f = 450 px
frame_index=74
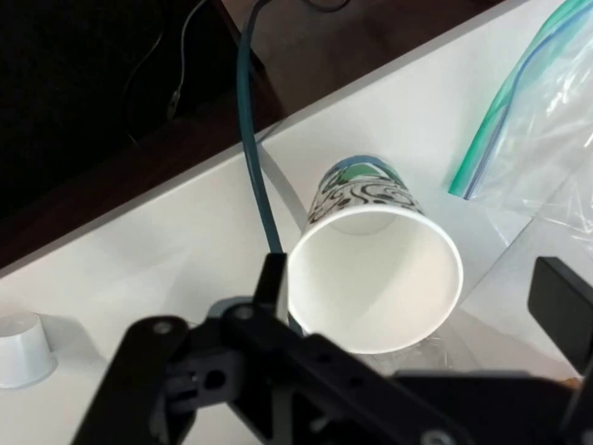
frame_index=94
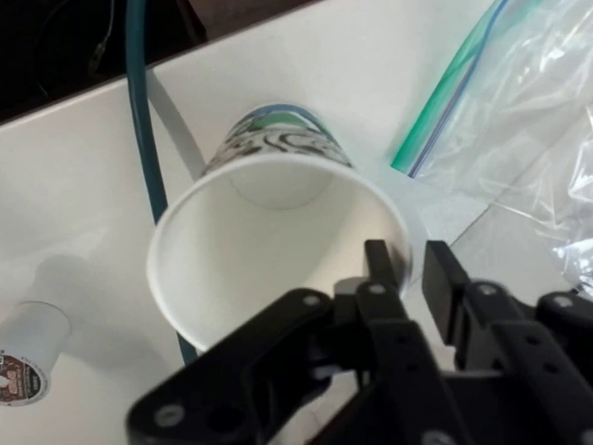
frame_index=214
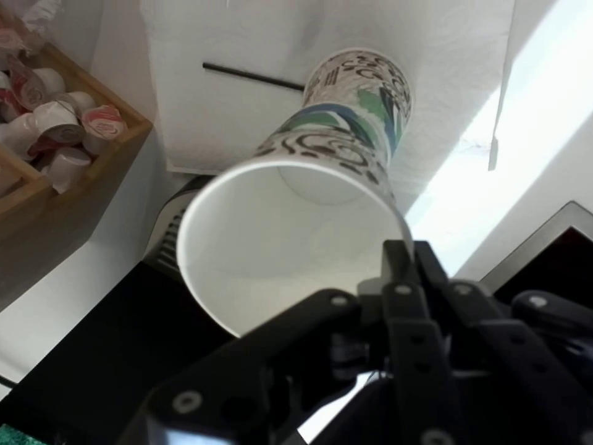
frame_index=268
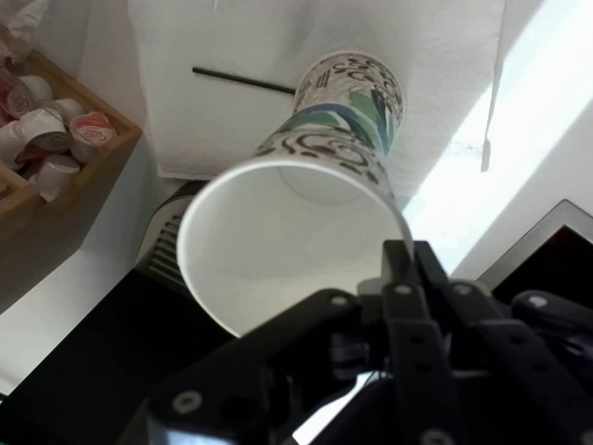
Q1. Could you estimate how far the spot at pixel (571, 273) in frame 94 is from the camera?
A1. about 209mm

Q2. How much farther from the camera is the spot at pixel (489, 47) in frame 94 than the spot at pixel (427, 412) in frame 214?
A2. 139mm

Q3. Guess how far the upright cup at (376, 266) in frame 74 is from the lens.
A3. about 292mm

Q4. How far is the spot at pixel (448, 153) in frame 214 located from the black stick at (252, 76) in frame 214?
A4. about 172mm

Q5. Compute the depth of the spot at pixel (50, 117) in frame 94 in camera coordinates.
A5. about 240mm

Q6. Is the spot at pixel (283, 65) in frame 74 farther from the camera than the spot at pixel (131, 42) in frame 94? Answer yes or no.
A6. yes

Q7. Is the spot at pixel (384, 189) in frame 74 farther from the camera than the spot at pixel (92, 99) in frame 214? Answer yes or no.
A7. no

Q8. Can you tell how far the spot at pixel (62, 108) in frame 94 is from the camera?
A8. about 238mm

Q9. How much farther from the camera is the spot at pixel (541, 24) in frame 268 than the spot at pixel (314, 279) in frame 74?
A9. 48mm

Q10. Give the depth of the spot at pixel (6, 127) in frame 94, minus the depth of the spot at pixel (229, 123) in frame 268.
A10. -150mm

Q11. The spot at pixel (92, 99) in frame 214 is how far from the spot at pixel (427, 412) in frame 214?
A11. about 418mm

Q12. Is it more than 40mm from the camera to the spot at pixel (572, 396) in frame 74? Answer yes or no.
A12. yes

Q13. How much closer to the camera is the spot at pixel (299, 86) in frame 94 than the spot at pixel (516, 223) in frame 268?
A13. 141mm

